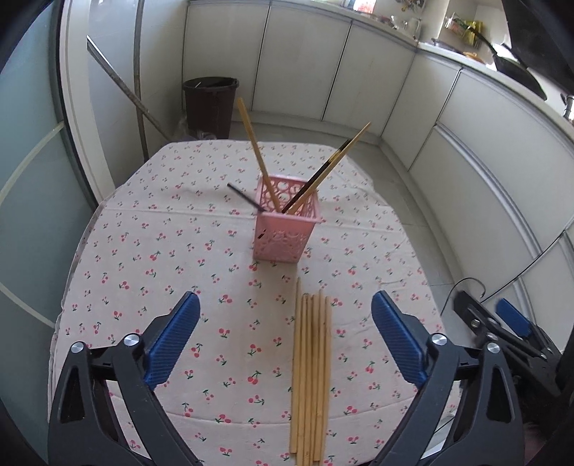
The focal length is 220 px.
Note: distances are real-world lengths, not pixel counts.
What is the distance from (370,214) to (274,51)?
0.962 meters

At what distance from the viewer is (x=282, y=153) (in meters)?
0.503

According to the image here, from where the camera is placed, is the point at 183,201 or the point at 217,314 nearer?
the point at 217,314

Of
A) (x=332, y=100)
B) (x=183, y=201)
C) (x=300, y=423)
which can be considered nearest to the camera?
(x=300, y=423)

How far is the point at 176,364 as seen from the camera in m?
0.205

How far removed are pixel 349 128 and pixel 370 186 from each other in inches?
35.60

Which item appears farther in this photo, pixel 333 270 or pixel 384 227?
pixel 384 227

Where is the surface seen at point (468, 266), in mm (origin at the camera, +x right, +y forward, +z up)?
(678, 613, -120)

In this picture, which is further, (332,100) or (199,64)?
(332,100)

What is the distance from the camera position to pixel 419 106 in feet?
2.752

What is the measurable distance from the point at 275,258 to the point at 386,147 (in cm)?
122.9

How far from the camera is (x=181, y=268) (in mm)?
286

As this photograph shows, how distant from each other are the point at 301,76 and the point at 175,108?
0.663 metres

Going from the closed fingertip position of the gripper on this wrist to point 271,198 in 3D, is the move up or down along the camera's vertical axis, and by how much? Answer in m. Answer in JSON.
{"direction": "up", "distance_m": 0.082}

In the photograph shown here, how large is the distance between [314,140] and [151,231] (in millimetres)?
1055

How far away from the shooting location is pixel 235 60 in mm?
828

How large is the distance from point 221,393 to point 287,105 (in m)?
1.249

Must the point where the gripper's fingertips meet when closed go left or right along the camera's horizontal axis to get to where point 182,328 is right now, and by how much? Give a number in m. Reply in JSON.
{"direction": "left", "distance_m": 0.046}

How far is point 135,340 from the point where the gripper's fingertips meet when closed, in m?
0.089

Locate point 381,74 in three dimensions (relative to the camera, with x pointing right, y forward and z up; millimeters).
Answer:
(515, 893, 877)

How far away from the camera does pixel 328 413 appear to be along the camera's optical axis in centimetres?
19.9

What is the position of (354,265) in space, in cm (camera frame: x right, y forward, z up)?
(10.9, 34.6, -5.1)

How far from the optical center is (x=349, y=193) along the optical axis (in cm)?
44.9

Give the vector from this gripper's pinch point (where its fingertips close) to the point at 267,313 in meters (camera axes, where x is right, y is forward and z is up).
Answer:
(-0.024, 0.142, -0.068)

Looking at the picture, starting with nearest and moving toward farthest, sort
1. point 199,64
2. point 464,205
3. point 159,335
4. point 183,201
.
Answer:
point 159,335, point 183,201, point 464,205, point 199,64

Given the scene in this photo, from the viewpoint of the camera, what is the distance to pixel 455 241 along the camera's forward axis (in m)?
0.693

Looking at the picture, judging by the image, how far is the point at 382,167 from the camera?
1.137 m
